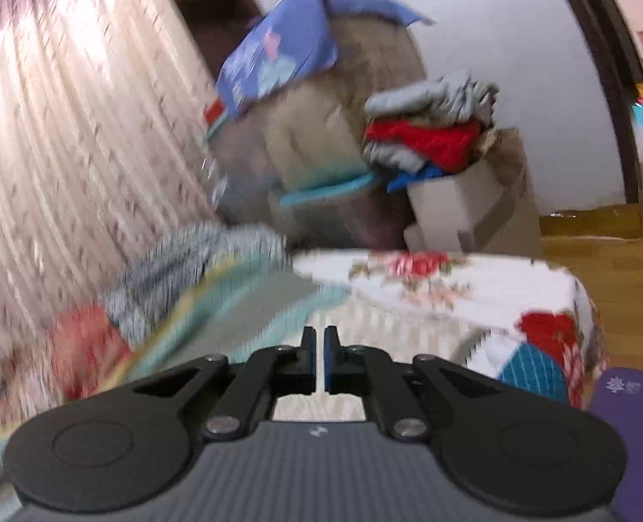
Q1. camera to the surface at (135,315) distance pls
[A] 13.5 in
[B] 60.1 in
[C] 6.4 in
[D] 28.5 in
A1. D

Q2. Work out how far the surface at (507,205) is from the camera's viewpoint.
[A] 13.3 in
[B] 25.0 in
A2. B

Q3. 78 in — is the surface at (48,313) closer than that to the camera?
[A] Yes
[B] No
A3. A

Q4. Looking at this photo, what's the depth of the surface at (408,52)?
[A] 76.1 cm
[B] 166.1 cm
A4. A

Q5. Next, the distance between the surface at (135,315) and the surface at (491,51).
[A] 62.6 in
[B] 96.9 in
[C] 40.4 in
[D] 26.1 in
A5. A

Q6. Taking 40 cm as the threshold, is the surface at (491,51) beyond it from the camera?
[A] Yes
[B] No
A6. A

